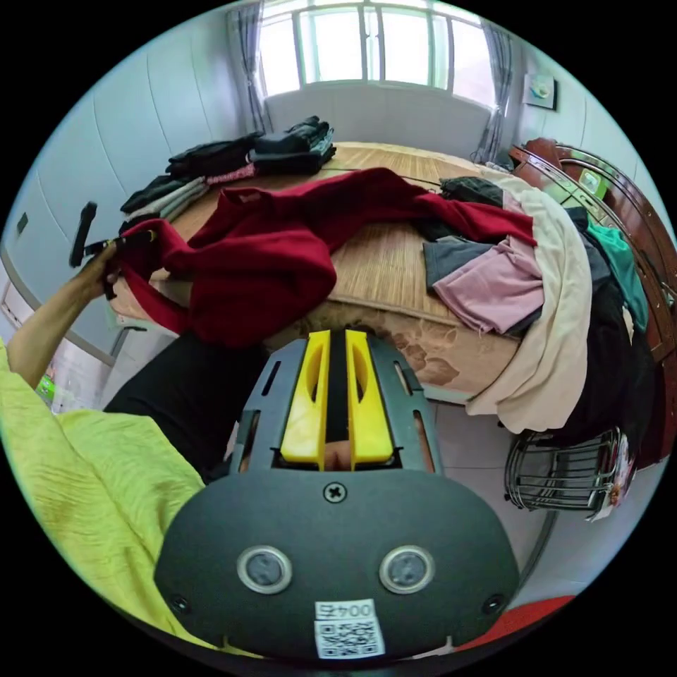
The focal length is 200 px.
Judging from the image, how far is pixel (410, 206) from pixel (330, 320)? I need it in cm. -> approximately 43.6 centimeters
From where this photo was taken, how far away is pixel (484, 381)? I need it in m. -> approximately 0.381 meters
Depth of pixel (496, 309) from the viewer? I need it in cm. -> approximately 30.3 centimeters
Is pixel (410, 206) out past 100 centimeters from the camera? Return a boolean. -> false
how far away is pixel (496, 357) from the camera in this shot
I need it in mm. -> approximately 338 millimeters
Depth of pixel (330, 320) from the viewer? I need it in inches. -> approximately 15.4 inches
